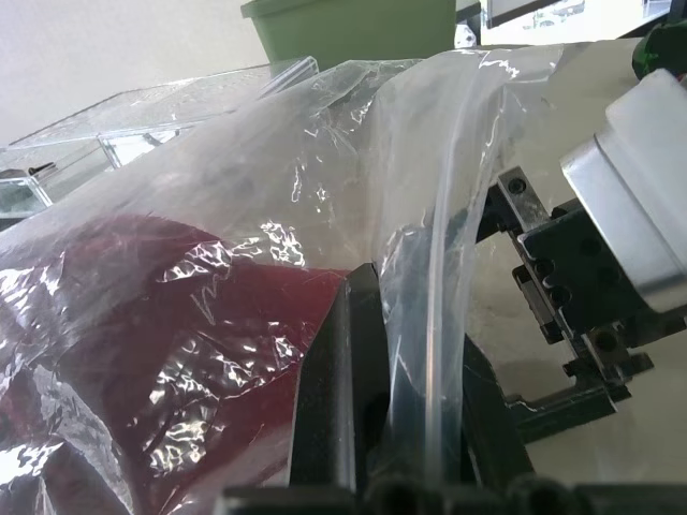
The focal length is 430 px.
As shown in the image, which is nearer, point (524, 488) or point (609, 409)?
point (524, 488)

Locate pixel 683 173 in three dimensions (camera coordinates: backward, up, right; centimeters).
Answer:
(-7.9, 1.6, 6.4)

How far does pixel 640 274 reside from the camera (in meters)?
0.090

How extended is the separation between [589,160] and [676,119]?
0.055 feet

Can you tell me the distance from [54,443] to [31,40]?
568mm

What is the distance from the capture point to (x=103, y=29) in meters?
0.524

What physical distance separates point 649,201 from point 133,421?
11.9cm

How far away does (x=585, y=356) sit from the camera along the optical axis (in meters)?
0.120

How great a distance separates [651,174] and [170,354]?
0.362ft

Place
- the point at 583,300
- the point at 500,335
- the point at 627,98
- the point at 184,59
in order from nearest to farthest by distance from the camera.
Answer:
the point at 627,98, the point at 583,300, the point at 500,335, the point at 184,59

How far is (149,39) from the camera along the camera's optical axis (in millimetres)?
555

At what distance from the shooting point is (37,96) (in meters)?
0.500

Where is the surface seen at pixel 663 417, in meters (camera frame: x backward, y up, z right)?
(-0.156, -0.060, 0.120)

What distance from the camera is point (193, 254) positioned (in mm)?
114

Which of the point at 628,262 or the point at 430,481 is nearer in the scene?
the point at 430,481

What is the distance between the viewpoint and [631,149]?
0.084m

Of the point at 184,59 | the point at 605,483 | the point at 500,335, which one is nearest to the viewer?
the point at 605,483

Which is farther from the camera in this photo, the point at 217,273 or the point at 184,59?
the point at 184,59

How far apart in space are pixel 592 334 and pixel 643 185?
0.054 metres

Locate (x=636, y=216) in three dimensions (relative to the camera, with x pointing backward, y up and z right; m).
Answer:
(-0.088, 0.009, 0.061)

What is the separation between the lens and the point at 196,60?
59.5 centimetres

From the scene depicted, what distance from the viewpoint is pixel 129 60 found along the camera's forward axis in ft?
1.795
